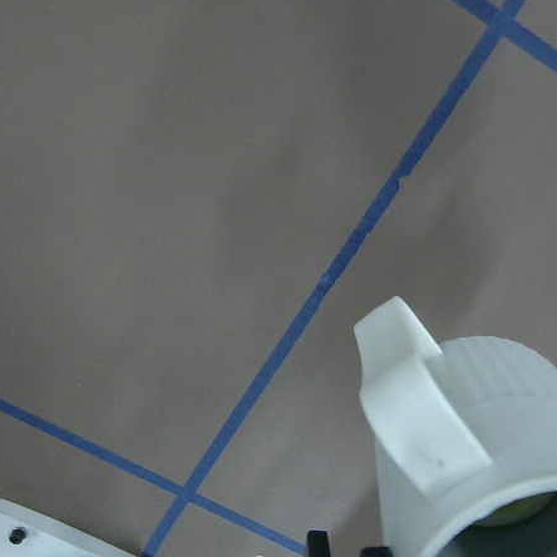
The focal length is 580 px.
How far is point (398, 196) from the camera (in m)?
0.360
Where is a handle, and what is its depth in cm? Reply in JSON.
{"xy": [420, 429], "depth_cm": 14.6}
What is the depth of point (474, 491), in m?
0.137
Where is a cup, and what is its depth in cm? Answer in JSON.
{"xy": [503, 469], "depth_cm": 13.8}
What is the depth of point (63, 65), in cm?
33.6
